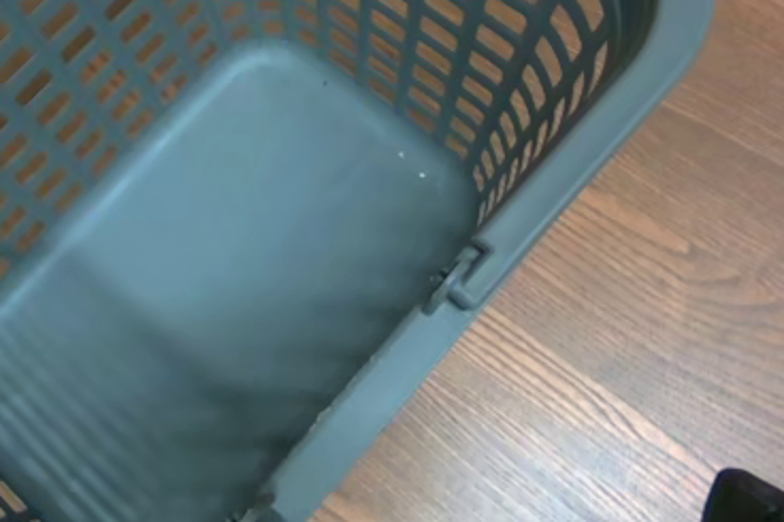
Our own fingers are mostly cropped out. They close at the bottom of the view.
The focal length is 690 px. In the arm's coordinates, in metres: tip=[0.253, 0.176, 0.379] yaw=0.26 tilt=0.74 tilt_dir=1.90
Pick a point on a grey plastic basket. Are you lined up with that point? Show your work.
Grey plastic basket: pixel (580, 26)
Where the gripper would land if it went straight down: (340, 487)
Offset right in the picture ≈ 0.095 m
Offset up in the picture ≈ 0.178 m
Picture right, in the arm's axes = (cos(yaw), sin(yaw)) = (cos(0.26), sin(0.26)) = (0.966, 0.257)
Picture up, in the arm's axes = (-sin(yaw), cos(yaw)) = (-0.257, 0.966)
Move = offset right × picture right + offset up × picture up = 0.095 × (0.966, 0.257) + 0.178 × (-0.257, 0.966) = (0.046, 0.196) m
New position = tip + move = (0.253, 0.176) + (0.046, 0.196) = (0.299, 0.372) m
Distance to move = √(0.046² + 0.196²) = 0.201 m
Lined up (within 0.02 m)? 0.201 ≥ 0.02, so no
